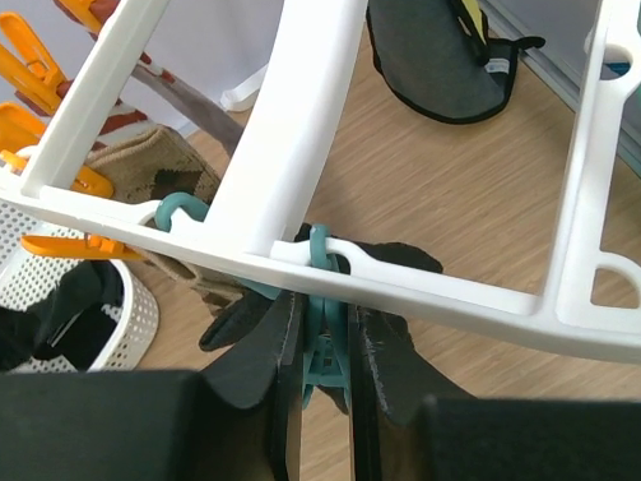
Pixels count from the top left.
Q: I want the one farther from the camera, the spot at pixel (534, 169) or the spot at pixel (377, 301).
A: The spot at pixel (534, 169)
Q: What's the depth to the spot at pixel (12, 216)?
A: 73.5cm
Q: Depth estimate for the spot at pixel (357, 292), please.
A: 12.2cm
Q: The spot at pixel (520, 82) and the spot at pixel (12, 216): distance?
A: 71.8cm
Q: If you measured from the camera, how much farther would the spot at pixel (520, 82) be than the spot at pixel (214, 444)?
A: 53.4cm
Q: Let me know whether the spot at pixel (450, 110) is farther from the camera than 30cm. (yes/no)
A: Yes
